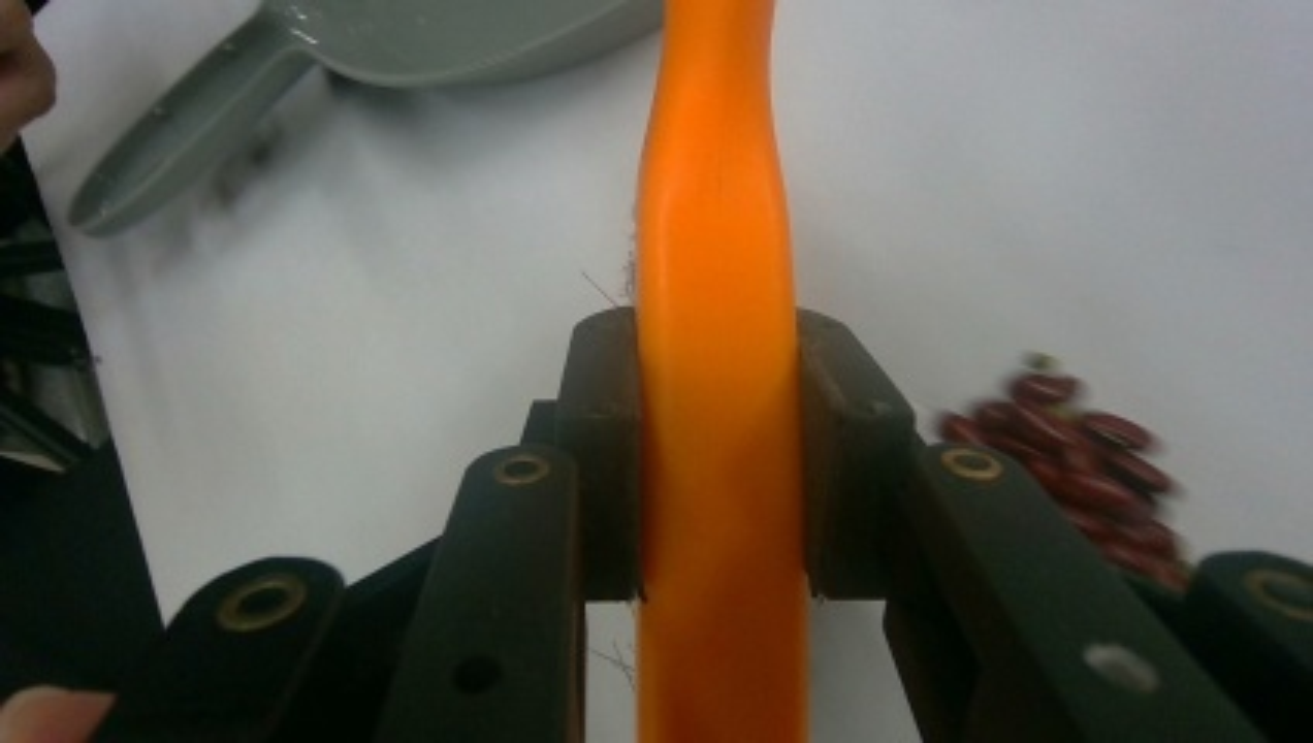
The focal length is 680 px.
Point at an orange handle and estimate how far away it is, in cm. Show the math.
Pixel: (723, 617)
Opposite edges: (642, 371), (797, 371)
Apparent span = 797 − 642 = 155 px
Actual span ≈ 2.1 cm
Depth = focal length × actual span ÷ apparent span = 680 × 2.1 ÷ 155 = 9.2 cm
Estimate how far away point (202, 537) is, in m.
0.233
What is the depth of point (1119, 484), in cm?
15.4
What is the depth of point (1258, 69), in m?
0.167
